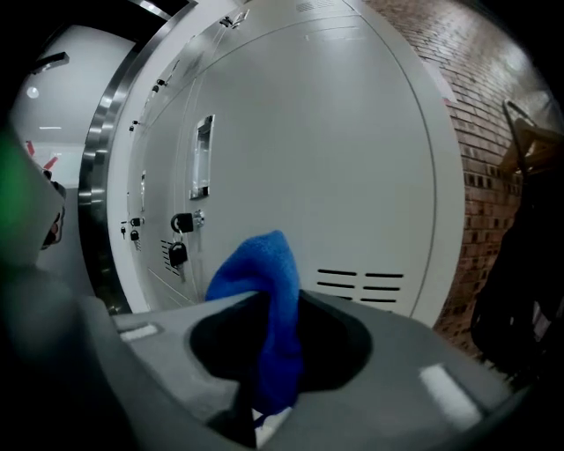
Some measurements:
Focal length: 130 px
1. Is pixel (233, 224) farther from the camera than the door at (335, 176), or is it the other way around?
Pixel (233, 224).
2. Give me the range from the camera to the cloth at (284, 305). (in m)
Around 0.094m.
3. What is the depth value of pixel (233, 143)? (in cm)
Around 12.3cm.
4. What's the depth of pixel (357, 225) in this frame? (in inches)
Around 3.5in.
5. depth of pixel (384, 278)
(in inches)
Around 3.2in.
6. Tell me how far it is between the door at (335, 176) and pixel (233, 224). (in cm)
Around 10.4cm.
